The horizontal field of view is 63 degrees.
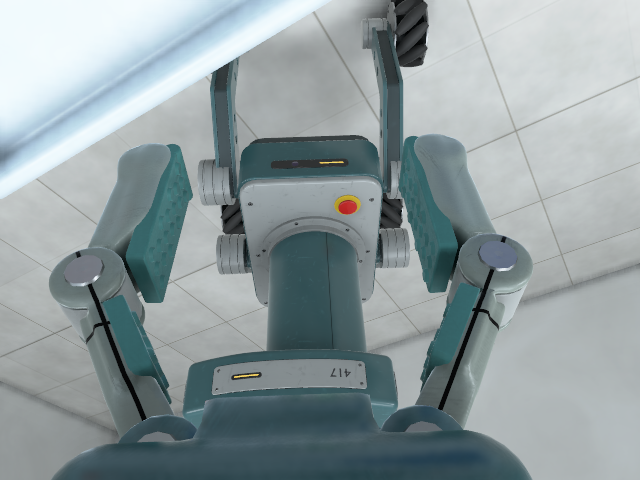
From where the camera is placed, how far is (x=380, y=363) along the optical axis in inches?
28.74

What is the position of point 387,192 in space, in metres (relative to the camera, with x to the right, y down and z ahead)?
(0.130, -0.091, 1.005)

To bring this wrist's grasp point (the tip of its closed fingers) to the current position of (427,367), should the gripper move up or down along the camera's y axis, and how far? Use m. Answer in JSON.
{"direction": "down", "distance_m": 0.034}

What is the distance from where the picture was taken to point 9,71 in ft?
1.416

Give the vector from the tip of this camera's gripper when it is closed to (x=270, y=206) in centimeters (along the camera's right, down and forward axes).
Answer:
(-8.3, -4.7, 81.6)

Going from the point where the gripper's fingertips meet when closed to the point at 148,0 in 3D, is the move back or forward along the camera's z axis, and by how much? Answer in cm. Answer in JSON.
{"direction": "forward", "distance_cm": 27.4}

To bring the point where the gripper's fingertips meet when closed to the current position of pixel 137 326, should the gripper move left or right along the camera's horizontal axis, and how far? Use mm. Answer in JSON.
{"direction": "left", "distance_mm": 25}

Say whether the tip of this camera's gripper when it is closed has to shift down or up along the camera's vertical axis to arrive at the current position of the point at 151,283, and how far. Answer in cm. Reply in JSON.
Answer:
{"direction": "down", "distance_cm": 2.1}

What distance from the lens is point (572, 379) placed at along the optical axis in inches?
67.93

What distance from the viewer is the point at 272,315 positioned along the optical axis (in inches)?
34.73

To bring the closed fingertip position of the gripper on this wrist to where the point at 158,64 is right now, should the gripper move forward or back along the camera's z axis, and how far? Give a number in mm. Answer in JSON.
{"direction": "forward", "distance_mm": 295}

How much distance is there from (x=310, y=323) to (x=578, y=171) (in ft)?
3.532

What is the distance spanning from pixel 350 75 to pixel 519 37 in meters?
0.396

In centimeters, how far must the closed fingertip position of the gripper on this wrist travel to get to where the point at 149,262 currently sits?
3.8

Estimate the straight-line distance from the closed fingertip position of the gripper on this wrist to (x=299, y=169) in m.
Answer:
0.803

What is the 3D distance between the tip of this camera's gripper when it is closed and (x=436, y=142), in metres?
0.033

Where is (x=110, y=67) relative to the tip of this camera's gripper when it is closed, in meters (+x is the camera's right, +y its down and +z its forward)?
(-0.168, -0.130, 0.313)

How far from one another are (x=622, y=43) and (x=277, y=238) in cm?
94.1

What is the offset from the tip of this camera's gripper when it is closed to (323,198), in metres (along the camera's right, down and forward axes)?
(0.012, -0.061, 0.806)

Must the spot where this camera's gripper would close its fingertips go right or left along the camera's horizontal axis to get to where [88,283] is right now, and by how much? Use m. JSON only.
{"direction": "left", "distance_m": 0.034}
